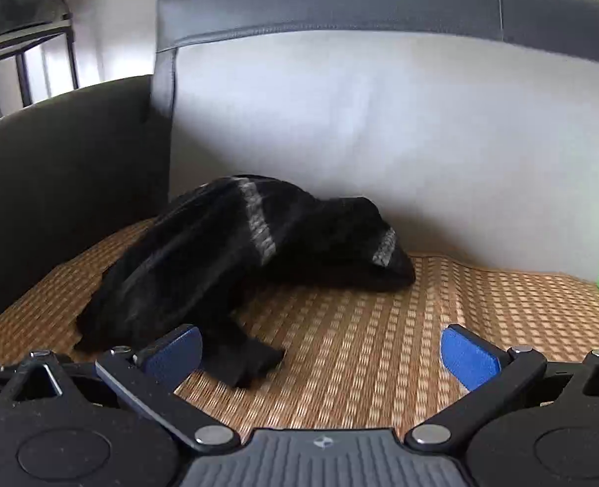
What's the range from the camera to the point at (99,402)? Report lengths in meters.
about 0.078 m
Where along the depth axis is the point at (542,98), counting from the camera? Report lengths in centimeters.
about 37.8 cm
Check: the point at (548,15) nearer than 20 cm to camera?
no
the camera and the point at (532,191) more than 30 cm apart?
yes
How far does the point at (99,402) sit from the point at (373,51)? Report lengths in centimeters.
about 49.7 cm
